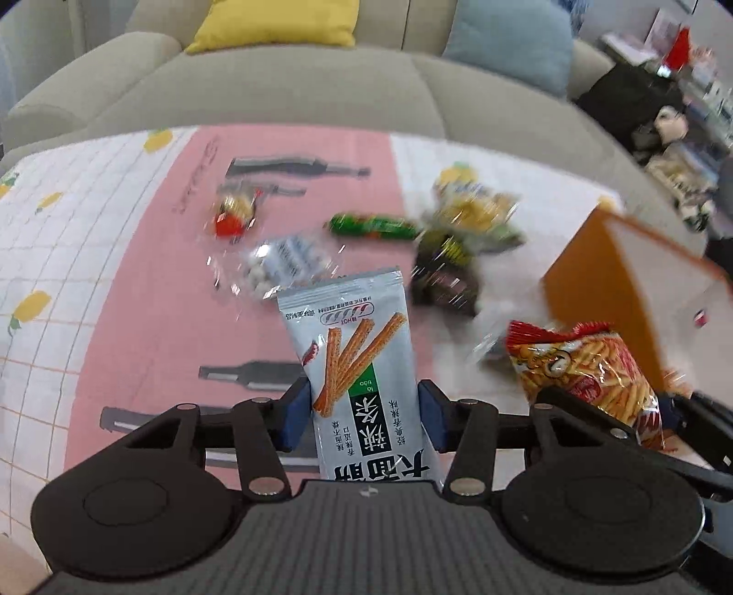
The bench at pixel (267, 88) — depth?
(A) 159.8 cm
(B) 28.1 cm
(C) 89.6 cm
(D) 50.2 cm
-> D
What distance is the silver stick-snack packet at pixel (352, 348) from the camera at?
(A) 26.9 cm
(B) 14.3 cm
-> B
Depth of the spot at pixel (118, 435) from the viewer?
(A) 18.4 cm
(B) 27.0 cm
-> A
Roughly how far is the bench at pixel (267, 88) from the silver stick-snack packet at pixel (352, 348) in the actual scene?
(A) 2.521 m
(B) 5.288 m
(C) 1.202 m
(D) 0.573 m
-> D
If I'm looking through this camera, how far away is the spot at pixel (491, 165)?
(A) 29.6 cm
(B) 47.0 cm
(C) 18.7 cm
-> B
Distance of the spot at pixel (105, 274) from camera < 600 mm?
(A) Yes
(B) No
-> A
